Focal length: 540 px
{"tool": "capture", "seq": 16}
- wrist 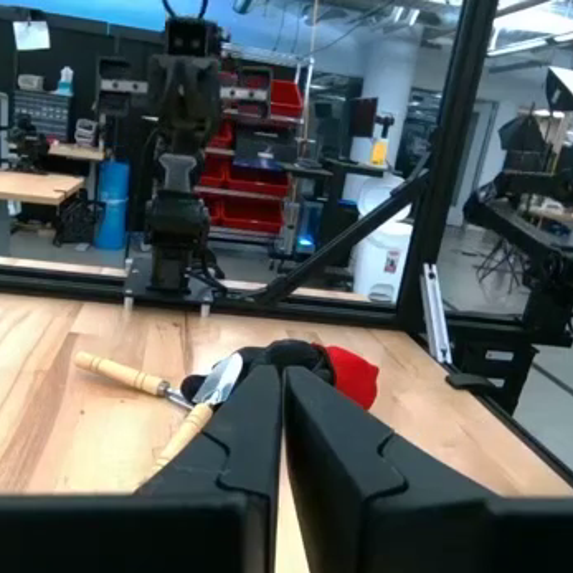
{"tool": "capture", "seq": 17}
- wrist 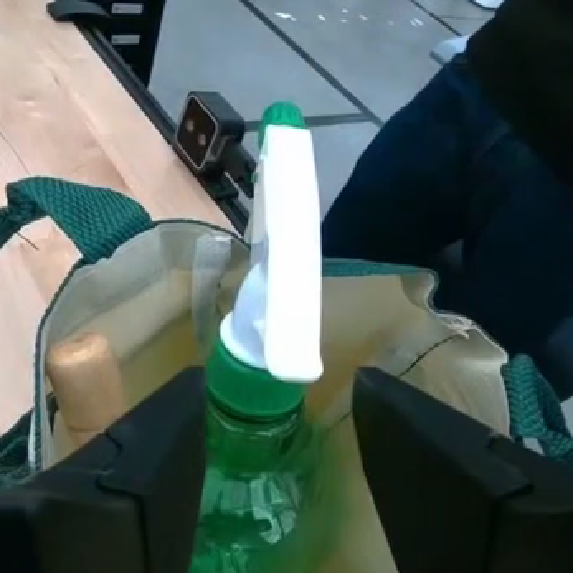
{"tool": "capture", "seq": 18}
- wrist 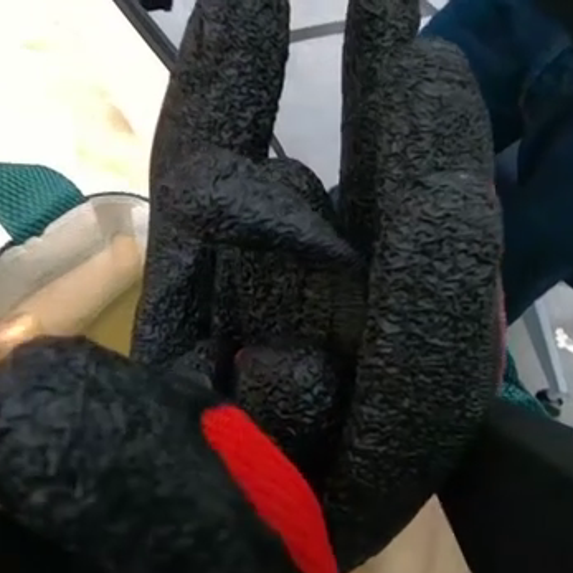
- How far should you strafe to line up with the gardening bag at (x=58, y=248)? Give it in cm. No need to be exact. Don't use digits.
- Left: six centimetres
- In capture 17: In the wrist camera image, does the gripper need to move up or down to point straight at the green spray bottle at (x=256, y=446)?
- Down
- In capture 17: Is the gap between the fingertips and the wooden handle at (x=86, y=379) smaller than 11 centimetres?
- Yep
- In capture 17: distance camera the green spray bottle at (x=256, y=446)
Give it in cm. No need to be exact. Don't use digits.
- Thirteen centimetres
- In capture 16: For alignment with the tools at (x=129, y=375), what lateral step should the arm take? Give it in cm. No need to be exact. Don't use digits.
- Left: eleven centimetres
